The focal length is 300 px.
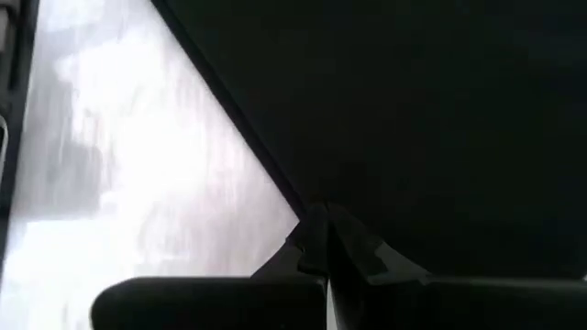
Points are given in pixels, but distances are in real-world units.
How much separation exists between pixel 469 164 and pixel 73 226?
0.178 m

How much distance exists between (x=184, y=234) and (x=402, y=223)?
9.3 cm

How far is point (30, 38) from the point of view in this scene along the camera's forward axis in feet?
0.527

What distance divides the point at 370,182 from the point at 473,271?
0.052m

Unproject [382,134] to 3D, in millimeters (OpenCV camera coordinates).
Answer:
(39, -14, 132)

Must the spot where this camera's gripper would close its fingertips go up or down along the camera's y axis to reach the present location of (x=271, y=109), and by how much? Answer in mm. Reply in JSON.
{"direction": "up", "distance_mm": 45}

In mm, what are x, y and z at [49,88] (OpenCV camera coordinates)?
(-129, -41, 154)

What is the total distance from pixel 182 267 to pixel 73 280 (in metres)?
0.051

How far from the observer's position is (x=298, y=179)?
0.428 ft

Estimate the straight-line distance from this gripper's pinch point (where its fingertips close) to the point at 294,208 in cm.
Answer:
2.1

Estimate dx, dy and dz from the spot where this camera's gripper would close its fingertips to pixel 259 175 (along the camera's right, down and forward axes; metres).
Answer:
(-0.026, -0.014, 0.023)

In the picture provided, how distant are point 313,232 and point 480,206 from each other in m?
0.081

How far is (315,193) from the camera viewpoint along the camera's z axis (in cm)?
12.8

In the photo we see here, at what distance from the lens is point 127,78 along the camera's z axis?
15.1cm

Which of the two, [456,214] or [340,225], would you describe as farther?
[456,214]

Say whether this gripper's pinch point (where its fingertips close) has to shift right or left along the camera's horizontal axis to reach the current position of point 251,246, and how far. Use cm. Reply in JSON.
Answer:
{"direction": "left", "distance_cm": 2.9}

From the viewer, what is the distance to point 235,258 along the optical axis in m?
0.125

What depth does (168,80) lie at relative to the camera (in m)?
0.148

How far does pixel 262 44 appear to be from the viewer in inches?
5.83

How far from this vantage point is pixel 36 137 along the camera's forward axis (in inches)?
5.85

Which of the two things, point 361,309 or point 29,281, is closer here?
point 361,309

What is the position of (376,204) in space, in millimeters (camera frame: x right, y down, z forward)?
(34, 16, 125)

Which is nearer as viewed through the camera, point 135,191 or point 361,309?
point 361,309

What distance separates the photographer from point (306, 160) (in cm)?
13.2

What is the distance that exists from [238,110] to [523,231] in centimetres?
13.0
